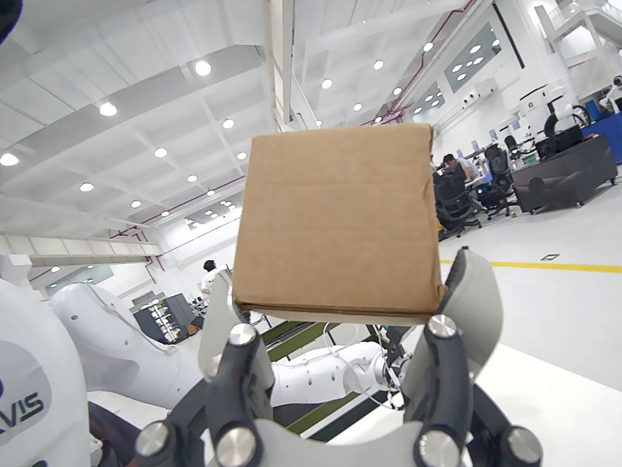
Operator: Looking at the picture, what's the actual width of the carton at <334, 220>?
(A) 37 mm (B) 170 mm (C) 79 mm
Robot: (C)
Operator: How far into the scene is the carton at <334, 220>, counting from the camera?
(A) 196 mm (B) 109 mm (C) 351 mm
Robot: (B)
